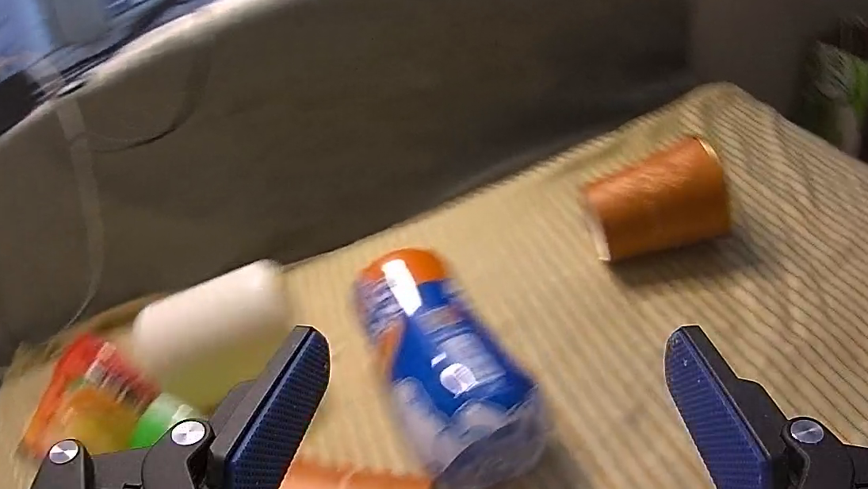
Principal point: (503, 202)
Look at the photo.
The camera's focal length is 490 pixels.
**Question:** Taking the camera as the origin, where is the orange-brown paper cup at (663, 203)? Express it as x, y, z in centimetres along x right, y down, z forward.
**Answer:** (9.9, 0.2, 28.3)

